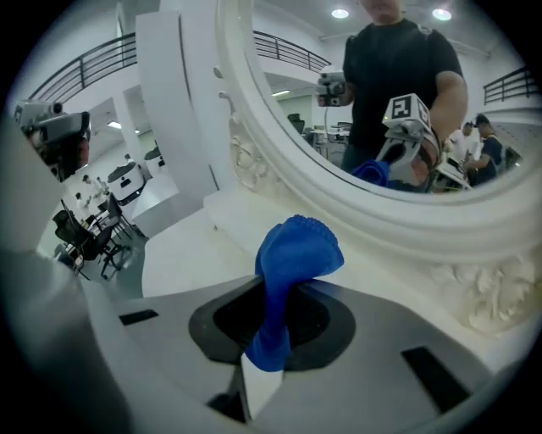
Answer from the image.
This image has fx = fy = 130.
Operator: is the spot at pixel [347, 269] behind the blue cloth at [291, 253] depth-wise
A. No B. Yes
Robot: B
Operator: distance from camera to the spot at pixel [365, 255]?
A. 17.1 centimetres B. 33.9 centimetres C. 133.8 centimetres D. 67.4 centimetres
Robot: A
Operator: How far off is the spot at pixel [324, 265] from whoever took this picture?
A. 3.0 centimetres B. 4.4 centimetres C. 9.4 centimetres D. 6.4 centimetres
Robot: C
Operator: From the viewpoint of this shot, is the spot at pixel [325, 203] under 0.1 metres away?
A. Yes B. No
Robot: B
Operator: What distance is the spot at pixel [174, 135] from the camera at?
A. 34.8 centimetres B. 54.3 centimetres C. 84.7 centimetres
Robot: B
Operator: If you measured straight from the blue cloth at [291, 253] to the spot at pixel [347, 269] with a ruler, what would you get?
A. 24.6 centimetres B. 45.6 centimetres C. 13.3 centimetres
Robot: C
